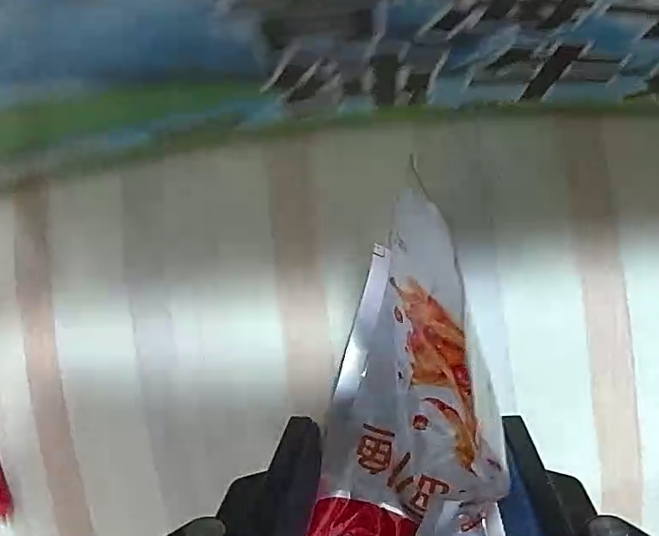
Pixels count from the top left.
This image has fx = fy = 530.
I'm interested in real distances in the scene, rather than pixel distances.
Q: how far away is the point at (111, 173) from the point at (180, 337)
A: I'd say 2.1 inches.
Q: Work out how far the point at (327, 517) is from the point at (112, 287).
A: I'd say 3.5 inches.
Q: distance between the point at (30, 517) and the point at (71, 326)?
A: Somewhere around 2.9 inches.
